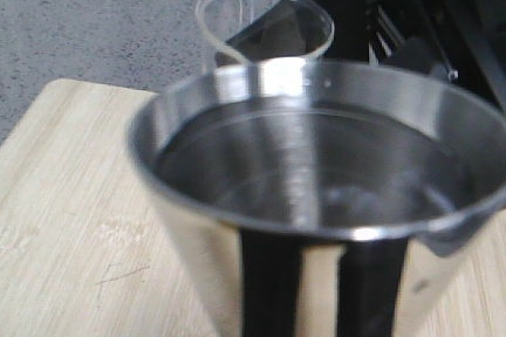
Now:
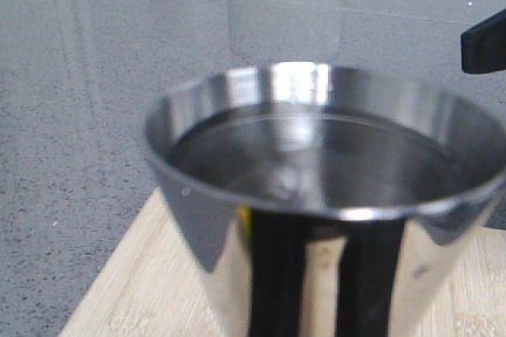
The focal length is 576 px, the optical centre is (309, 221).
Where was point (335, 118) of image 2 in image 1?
moved
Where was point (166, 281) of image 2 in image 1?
[55, 193]
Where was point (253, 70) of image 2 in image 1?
moved
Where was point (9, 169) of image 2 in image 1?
out of view
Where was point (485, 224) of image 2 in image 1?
hidden
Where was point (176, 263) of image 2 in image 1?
[67, 173]
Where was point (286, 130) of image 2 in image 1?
moved
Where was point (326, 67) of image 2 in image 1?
moved
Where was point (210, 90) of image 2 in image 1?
moved
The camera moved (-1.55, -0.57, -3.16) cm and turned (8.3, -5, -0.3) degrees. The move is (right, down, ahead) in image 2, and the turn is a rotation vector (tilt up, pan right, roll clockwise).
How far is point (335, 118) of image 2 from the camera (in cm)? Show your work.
Same point in image 1: it moved, so can't triangulate
Depth by eye ≈ 10.8 cm
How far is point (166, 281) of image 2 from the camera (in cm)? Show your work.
Same point in image 1: (55, 193)
Lens distortion: small
Corrected for the turn = (55, 193) rotated by (-8.3, 5, 0.3) degrees = (112, 275)
Shift in x = 112 − 166 = -54 px
Pixels from centre = 112 − 309 = -197 px
Depth = (focal length × move right − pixels from centre × move ahead) / shift = (576 × (-1.55) − (-197) × (-3.16)) / (-54) = (-892.8 − 622.52) / (-54) = -1515.32 / (-54) = 28.1 cm
